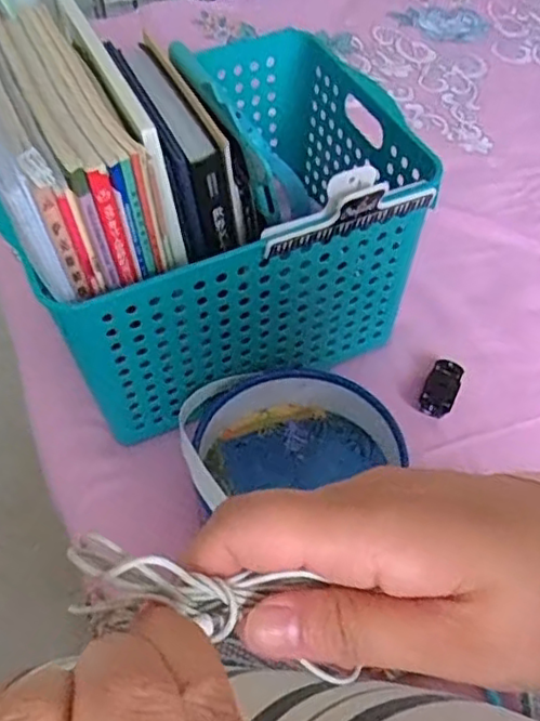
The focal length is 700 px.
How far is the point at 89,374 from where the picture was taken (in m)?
0.56

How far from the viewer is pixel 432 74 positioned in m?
1.05

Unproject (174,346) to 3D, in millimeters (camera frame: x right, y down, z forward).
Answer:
(-78, -11, 577)

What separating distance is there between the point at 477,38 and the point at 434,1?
12.3 centimetres

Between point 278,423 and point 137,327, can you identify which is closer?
point 137,327

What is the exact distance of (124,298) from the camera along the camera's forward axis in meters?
0.51

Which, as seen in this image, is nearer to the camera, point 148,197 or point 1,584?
point 148,197

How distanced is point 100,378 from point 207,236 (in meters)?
0.14

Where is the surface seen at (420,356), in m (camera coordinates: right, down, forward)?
(0.154, -0.004, 0.722)

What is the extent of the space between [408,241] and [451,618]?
0.49 metres

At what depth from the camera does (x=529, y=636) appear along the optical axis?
172mm

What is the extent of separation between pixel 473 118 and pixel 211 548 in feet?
3.05

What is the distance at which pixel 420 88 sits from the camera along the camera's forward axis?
1.03 meters

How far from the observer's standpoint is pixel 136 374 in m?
0.58

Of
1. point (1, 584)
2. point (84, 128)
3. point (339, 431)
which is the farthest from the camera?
point (1, 584)

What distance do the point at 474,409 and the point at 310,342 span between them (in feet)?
0.58

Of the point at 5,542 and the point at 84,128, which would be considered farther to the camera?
the point at 5,542

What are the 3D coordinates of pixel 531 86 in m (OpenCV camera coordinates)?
(0.376, -0.394, 1.028)

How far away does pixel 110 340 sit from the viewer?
537mm

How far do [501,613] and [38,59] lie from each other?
19.77 inches

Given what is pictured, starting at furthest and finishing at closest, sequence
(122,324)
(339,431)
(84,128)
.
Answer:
1. (339,431)
2. (122,324)
3. (84,128)

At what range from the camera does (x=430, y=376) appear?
69.5cm

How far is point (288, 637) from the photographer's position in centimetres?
18.7
